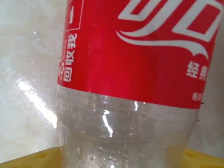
farther from camera: the spot at <32, 6> than the red-labelled bottle at <145, 35>?
1: Yes
2: No
1

Camera-to-spot at <122, 28> range?
1: 0.07 m
2: 0.04 m
1

Give the depth of the spot at <135, 151> relative to the camera.
1: 0.20 m
2: 0.12 m
3: 0.07 m
3

Give me the range from the camera to the spot at <122, 1>.
1: 0.03 m
2: 0.01 m
3: 0.02 m
4: 0.07 m
4

Please report the distance between the lens and the spot at <182, 27>.
1: 0.04 m
2: 0.07 m
2

Estimate the camera's range to the spot at <152, 82>.
1: 0.72 m
2: 0.15 m
3: 0.07 m
4: 0.33 m
3

